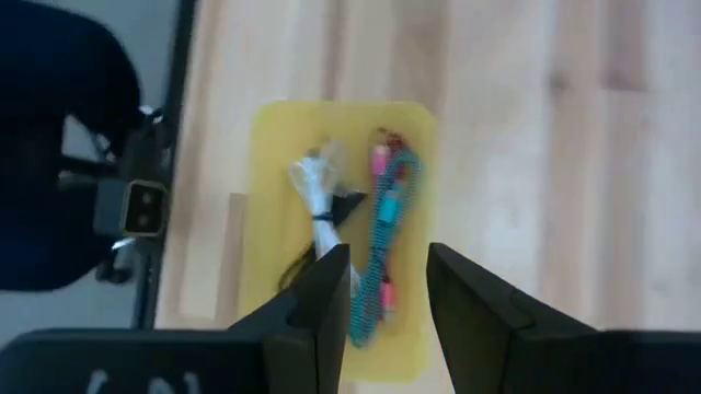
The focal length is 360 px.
[request] Does the surface at [618, 227] sit beyond the 70 cm mark from the camera?
a. Yes
b. No
[reply] b
[request] I need to know: is the surface at [656, 265] over 38 cm from the camera?
a. Yes
b. No
[reply] b
[request] Looking at this photo, what's the depth of the surface at [297, 252]?
a. 129.0 cm
b. 62.4 cm
c. 14.6 cm
d. 30.2 cm
[reply] d
